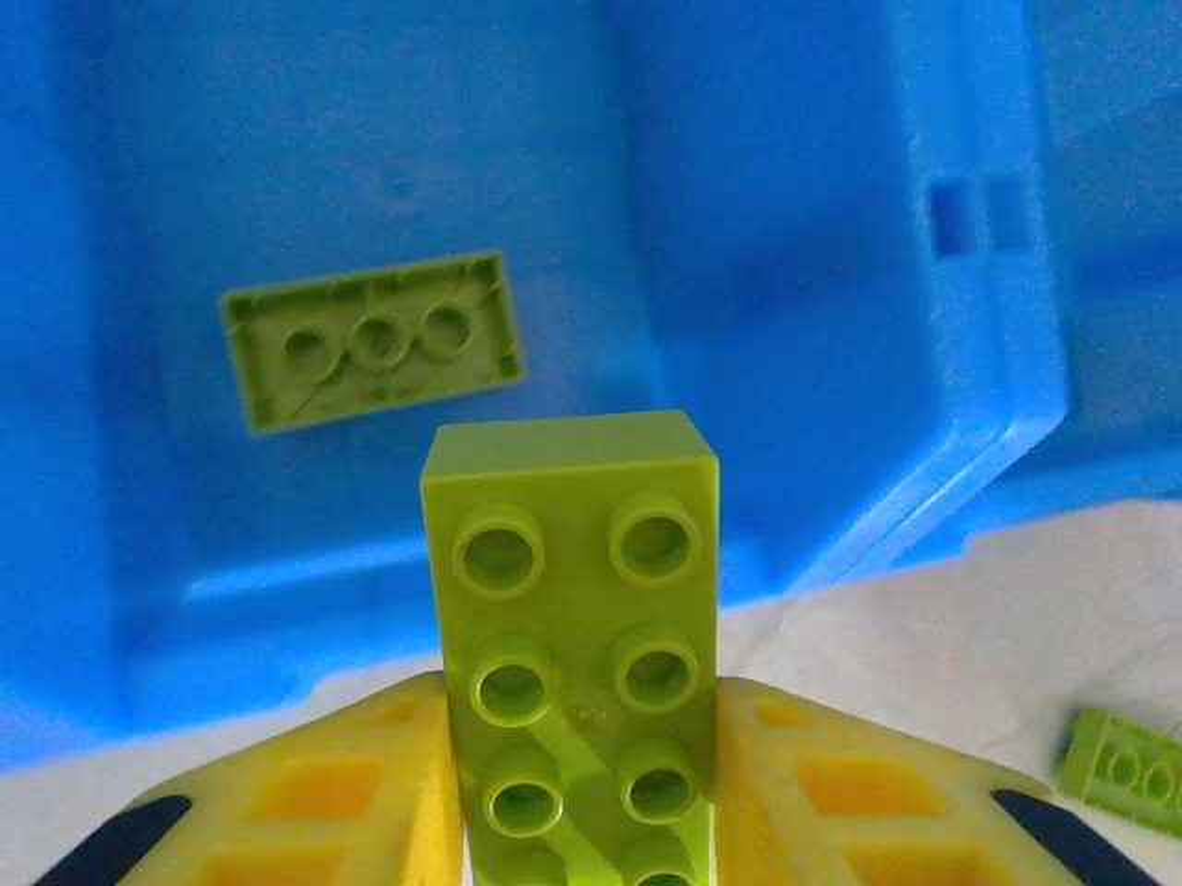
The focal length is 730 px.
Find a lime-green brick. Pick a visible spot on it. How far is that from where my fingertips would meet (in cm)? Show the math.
Where the fingertips would meet: pixel (586, 719), depth ≈ 9.3 cm
Lime-green brick: pixel (573, 526), depth ≈ 7.6 cm
Ahead = object depth - fingertip depth = 7.6 - 9.3 = -1.7 cm
Right of the fingertips ≈ -0.2 cm
Down from the fingertips ≈ -2.7 cm
Straight-line distance = √(ahead² + right² + down²) = √((-1.7)² + (-0.2)² + (-2.7)²) = 3.2 cm
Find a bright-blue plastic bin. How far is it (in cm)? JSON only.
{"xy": [761, 211], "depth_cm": 14.4}
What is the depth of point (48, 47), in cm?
15.2
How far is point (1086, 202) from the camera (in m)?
0.229
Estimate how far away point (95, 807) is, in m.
0.175
